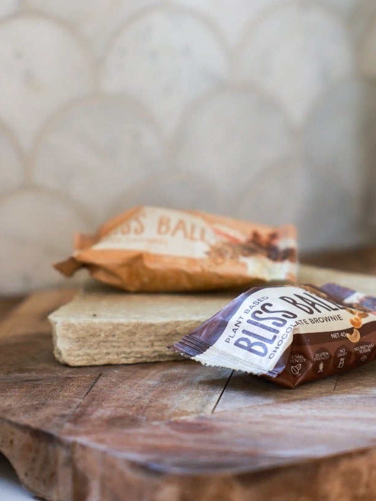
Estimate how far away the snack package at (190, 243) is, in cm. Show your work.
Edge pixels: (55, 265), (296, 263)
Physical size ≈ 15.2 cm
Size in the image = sqrt((296 - 55)^2 + (265 - 263)^2) = 241 px
Focal length ≈ 1310 px
Depth = focal length * physical size / size in the image = 1310 * 15.2 / 241 = 82.6 cm
